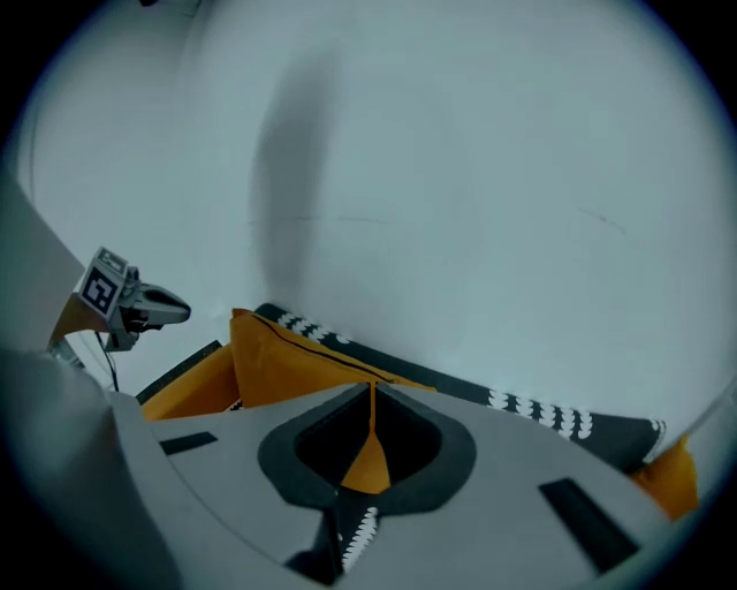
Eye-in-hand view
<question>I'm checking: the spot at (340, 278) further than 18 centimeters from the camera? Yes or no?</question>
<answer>Yes</answer>
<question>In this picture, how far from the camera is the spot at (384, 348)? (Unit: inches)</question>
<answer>Approximately 16 inches</answer>
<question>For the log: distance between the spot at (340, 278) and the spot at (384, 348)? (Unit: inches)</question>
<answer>Approximately 8 inches</answer>
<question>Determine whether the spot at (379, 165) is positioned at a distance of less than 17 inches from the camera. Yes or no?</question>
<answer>Yes</answer>
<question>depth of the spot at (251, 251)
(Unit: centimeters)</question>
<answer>Approximately 50 centimeters</answer>
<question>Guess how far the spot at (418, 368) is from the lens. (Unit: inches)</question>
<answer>Approximately 15 inches</answer>
